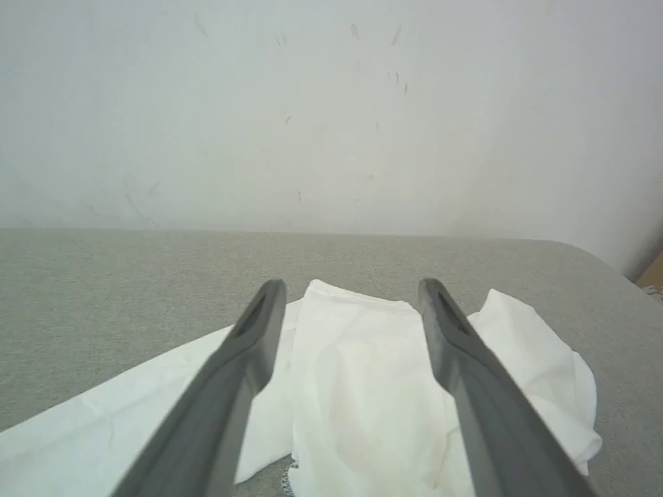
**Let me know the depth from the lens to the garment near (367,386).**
23.1 centimetres.

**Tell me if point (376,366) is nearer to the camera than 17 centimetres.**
No.

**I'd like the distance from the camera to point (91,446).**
21.1 centimetres.

